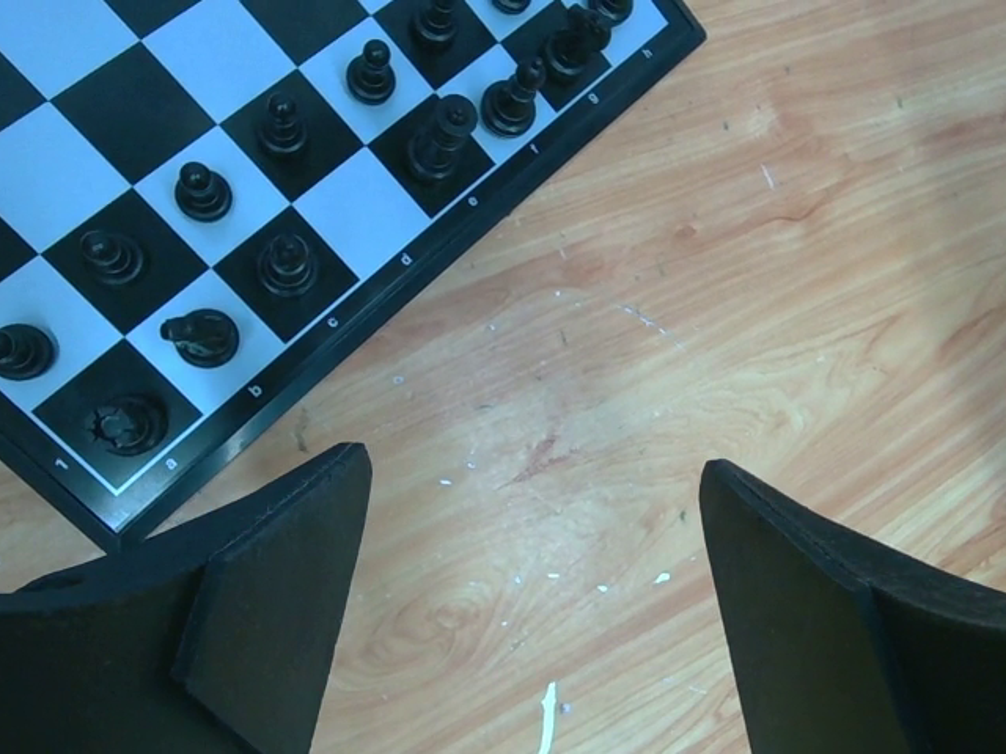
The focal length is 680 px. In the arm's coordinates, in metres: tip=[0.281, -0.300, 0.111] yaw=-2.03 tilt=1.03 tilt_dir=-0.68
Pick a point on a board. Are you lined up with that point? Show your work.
Board: pixel (44, 106)
Where the gripper would land if lowered straight down: (443, 464)
Error right in the picture ~ -0.124 m
Error up in the picture ~ 0.100 m
Picture right, in the arm's axes = (cos(yaw), sin(yaw)) = (cos(-2.03), sin(-2.03)) = (-0.443, -0.896)
Picture up, in the arm's axes = (-sin(yaw), cos(yaw)) = (0.896, -0.443)
Move = error right * picture right + error up * picture up = -0.124 * (-0.443, -0.896) + 0.100 * (0.896, -0.443) = (0.145, 0.067) m
New position = tip + move = (0.281, -0.300) + (0.145, 0.067) = (0.426, -0.233) m
Distance to move = sqrt(0.145**2 + 0.067**2) = 0.160 m
Lined up (within 0.02 m)? 0.160 >= 0.02, so no
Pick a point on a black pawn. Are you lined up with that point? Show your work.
Black pawn: pixel (16, 349)
Where the gripper would land if lowered straight down: (443, 464)
Error right in the picture ~ -0.124 m
Error up in the picture ~ 0.029 m
Picture right, in the arm's axes = (cos(yaw), sin(yaw)) = (cos(-2.03), sin(-2.03)) = (-0.443, -0.896)
Picture up, in the arm's axes = (-sin(yaw), cos(yaw)) = (0.896, -0.443)
Move = error right * picture right + error up * picture up = -0.124 * (-0.443, -0.896) + 0.029 * (0.896, -0.443) = (0.081, 0.098) m
New position = tip + move = (0.281, -0.300) + (0.081, 0.098) = (0.362, -0.202) m
Distance to move = sqrt(0.081**2 + 0.098**2) = 0.127 m
Lined up (within 0.02 m)? 0.127 >= 0.02, so no
